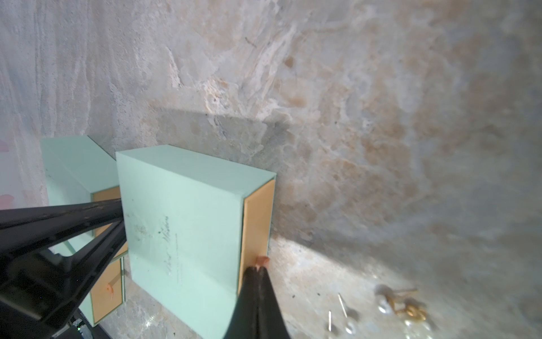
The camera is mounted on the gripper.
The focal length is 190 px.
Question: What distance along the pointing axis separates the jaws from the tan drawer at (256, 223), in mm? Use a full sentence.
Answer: Along the tool axis, the tan drawer at (256, 223) sits beyond the tool tip by 9 millimetres.

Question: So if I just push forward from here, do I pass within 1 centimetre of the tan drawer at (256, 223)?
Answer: No.

